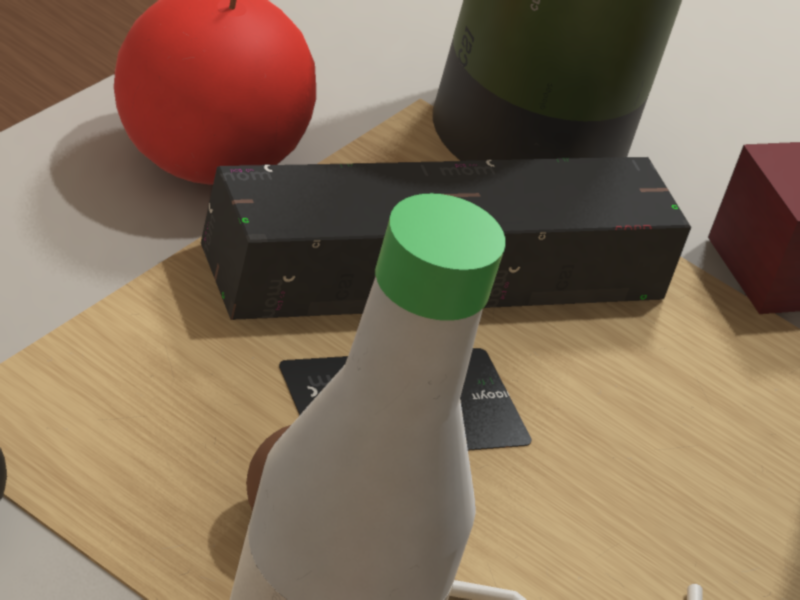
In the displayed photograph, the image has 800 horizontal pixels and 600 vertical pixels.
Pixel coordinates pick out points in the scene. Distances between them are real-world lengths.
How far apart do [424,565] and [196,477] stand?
21.8 centimetres

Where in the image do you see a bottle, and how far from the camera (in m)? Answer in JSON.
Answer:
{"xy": [384, 430], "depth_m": 0.632}

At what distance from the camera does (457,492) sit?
652 millimetres

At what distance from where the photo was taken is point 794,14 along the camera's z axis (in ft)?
3.925

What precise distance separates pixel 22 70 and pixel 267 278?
1208 millimetres

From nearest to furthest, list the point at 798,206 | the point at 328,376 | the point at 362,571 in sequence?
the point at 362,571 → the point at 328,376 → the point at 798,206

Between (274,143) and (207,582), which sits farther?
(274,143)

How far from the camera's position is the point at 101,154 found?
986mm

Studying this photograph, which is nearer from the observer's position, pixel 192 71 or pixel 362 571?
pixel 362 571

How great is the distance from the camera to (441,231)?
2.001ft

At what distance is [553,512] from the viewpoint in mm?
881

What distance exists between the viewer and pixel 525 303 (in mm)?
967

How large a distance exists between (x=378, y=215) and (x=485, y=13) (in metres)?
0.119

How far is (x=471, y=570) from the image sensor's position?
84.9 cm

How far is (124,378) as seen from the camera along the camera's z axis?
88.5cm

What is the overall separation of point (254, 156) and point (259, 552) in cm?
31.2

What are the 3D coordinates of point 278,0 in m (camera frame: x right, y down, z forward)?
(-0.055, -0.137, 1.103)

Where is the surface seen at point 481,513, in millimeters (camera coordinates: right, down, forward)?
(29, 77, 872)
